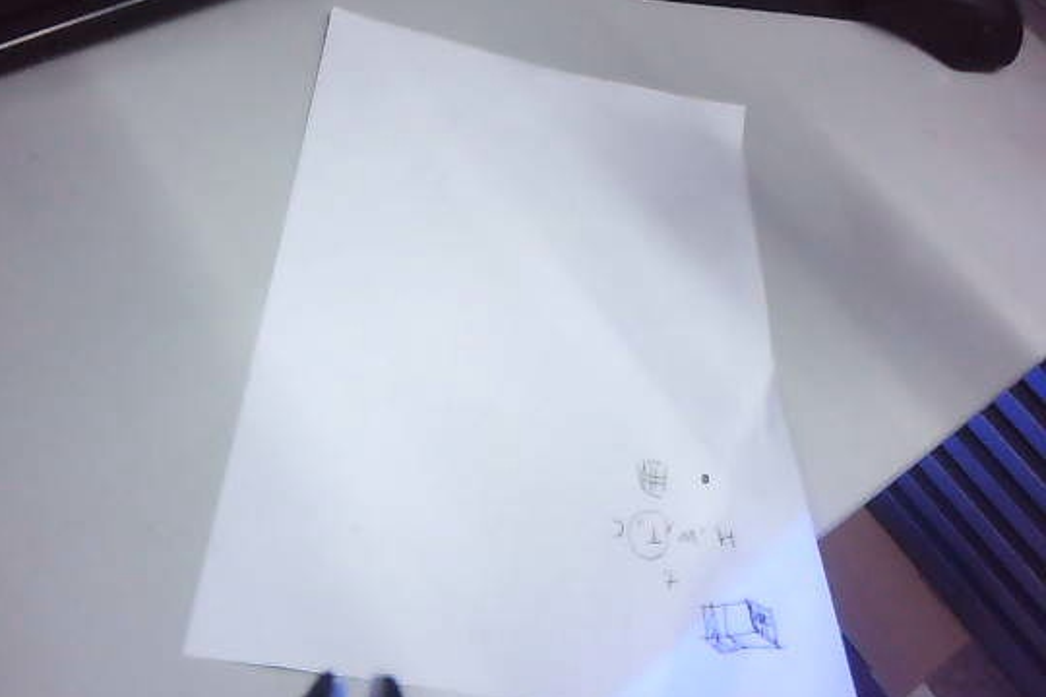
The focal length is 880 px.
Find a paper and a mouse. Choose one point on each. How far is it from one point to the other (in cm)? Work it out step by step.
Paper: at (504, 372), depth ≈ 33.5 cm
Mouse: at (952, 8), depth ≈ 50.6 cm
Offset in the image plane ≈ 33.5 cm
Depth offset = 50.6 - 33.5 = 17.1 cm
Straight-line distance = √(offset in the image plane² + depth offset²) = √(33.5² + 17.1²) = 37.6 cm
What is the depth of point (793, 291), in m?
0.395
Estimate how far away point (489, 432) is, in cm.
31.9
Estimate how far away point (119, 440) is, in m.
0.285
